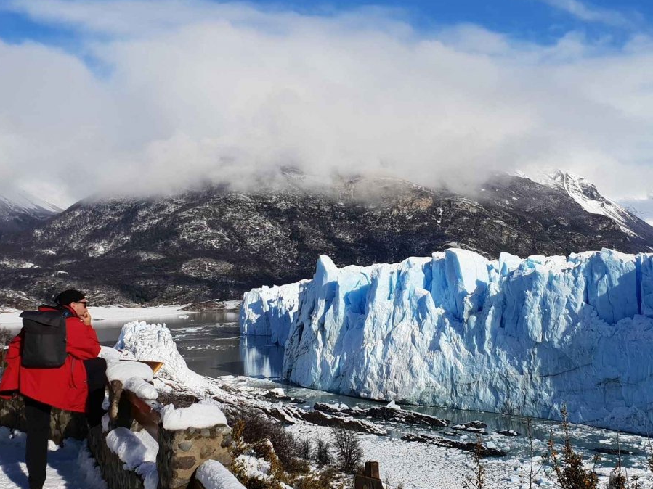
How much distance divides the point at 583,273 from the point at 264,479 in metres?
19.5

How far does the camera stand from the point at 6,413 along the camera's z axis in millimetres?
7027

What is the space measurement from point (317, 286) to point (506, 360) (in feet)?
43.2

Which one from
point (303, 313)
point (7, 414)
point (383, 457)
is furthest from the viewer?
point (303, 313)

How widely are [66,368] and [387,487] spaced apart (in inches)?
441

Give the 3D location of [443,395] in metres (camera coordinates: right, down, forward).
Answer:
(5.00, 6.45, 26.34)

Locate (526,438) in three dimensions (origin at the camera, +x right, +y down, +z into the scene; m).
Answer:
(6.80, 6.63, 20.73)

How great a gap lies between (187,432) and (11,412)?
4325mm

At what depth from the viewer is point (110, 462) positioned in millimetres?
5111

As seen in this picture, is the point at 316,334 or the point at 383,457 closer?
the point at 383,457

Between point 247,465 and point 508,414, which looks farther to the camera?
point 508,414

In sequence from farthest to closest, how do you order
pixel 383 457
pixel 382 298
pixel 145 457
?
pixel 382 298
pixel 383 457
pixel 145 457

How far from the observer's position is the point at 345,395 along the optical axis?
1207 inches

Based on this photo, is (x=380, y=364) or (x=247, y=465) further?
(x=380, y=364)

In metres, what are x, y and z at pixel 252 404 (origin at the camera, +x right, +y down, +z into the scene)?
(-2.89, 6.44, 25.81)

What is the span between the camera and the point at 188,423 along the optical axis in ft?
11.6

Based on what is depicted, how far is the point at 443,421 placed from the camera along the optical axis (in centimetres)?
2394

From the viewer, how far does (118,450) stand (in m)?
4.79

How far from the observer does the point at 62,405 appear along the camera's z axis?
5.11 m

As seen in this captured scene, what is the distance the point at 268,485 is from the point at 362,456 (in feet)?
44.1

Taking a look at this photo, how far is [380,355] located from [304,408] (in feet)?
13.5

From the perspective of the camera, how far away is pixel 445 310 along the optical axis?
27642mm

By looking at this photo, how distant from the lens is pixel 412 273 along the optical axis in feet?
96.7
